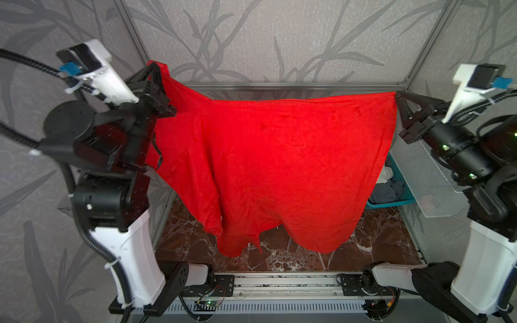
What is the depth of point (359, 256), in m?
0.829
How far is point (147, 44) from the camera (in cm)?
83.0
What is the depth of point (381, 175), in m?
0.958
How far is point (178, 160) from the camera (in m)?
0.442
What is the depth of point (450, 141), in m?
0.336
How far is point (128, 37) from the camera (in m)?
0.784
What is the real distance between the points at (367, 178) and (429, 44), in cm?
75.3
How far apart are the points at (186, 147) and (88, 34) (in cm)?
56.1
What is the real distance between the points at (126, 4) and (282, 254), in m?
1.135
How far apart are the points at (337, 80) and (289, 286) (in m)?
0.945
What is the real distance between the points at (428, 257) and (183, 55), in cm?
139.2
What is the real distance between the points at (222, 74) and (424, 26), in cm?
87.3
